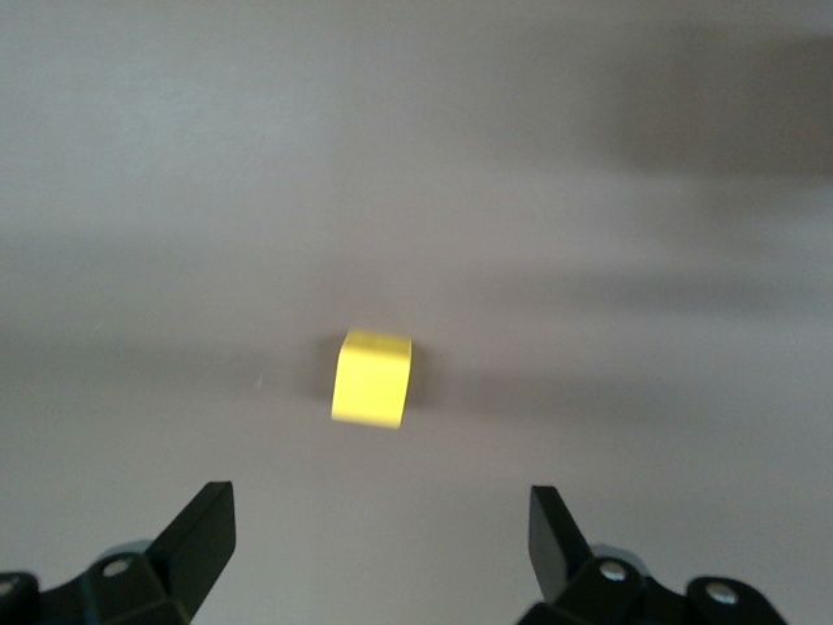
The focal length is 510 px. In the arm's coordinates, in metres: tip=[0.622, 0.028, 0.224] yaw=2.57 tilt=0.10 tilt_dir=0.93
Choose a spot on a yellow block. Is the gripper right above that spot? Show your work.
Yellow block: at (374, 361)
Where the gripper would land: (404, 327)
Error right in the image ≈ -0.021 m
Error up in the image ≈ -0.012 m
Image right, in the arm's axes = (cos(yaw), sin(yaw)) = (cos(2.57), sin(2.57)) = (-0.841, 0.541)
Image up, in the arm's axes = (-sin(yaw), cos(yaw)) = (-0.541, -0.841)
Move = error right × image right + error up × image up = -0.021 × (-0.841, 0.541) + (-0.012) × (-0.541, -0.841) = (0.024, -0.001) m
New position = tip + move = (0.622, 0.028) + (0.024, -0.001) = (0.646, 0.027) m
Length of the move = √(0.024² + (-0.001)²) = 0.024 m
Lined up (within 0.02 m)? 0.024 ≥ 0.02, so no
